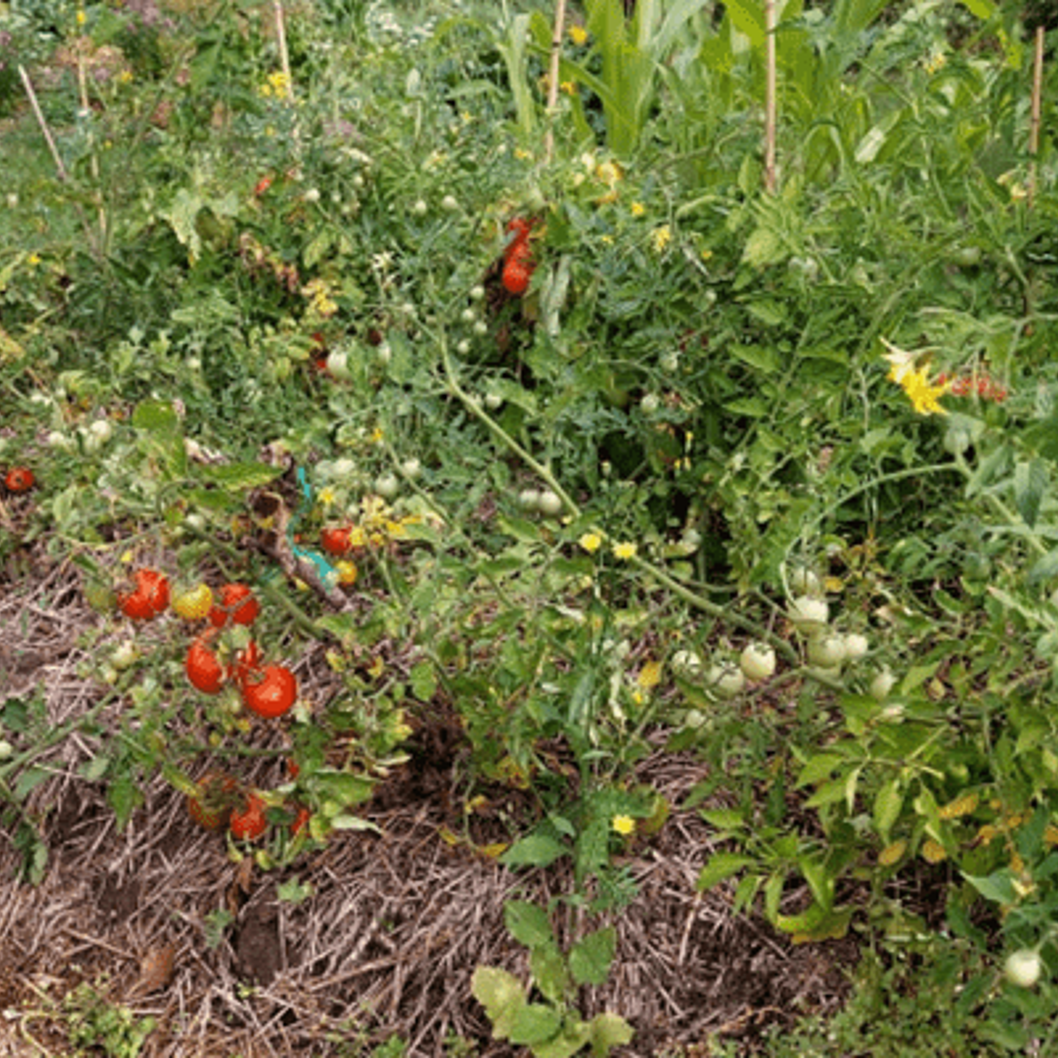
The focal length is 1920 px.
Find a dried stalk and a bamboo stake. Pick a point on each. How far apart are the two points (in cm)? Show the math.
Dried stalk: pixel (43, 125), depth: about 498.1 cm
Bamboo stake: pixel (1035, 112), depth: about 367.8 cm
Gap across the image: about 227.5 cm
Depth gap = 498.1 - 367.8 = 130.3 cm
Straight-line distance = sqrt(gap across the image^2 + depth gap^2) = sqrt(227.5^2 + 130.3^2) = 262.2 cm
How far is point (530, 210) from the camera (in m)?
3.893
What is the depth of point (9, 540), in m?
4.554
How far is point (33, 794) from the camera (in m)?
4.126
